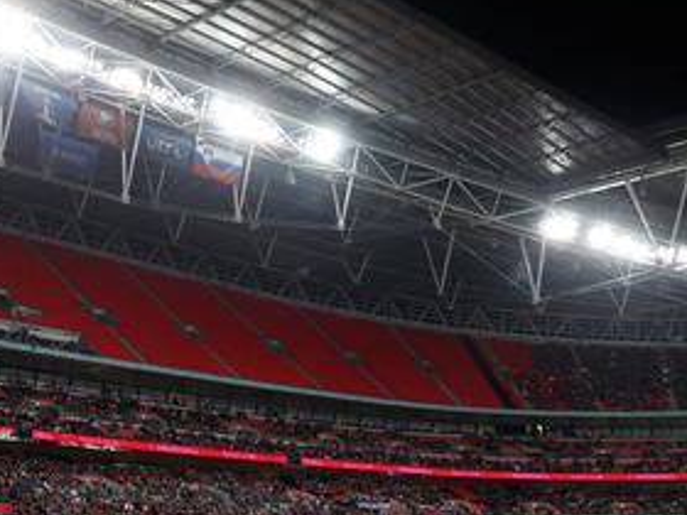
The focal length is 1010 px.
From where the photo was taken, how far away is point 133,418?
146ft

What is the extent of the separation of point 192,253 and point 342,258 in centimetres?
777

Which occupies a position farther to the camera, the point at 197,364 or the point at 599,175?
the point at 197,364

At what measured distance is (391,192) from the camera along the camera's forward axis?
102 feet

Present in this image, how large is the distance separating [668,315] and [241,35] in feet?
142

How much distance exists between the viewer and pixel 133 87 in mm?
25923

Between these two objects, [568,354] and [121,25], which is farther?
[568,354]

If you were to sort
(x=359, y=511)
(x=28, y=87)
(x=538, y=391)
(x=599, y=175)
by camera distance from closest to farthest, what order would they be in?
(x=28, y=87), (x=599, y=175), (x=359, y=511), (x=538, y=391)

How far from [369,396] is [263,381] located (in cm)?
655

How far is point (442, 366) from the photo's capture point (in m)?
58.7

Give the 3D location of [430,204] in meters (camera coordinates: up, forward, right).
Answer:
(1.68, 31.69, 2.78)

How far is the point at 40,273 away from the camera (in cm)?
4635

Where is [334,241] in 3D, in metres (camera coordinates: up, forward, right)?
(0.81, 49.41, -0.35)

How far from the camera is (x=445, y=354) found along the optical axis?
2363 inches

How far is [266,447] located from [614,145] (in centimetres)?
2425

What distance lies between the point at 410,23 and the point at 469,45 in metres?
1.57

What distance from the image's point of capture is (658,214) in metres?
35.7

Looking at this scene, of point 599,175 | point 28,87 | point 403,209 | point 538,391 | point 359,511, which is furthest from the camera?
point 538,391

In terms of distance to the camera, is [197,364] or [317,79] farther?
[197,364]

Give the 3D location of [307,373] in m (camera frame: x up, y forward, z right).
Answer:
(-5.76, 51.04, -1.69)

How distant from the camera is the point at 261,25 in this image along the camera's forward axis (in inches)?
987

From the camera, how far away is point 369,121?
96.6 feet

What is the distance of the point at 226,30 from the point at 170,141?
11.4ft
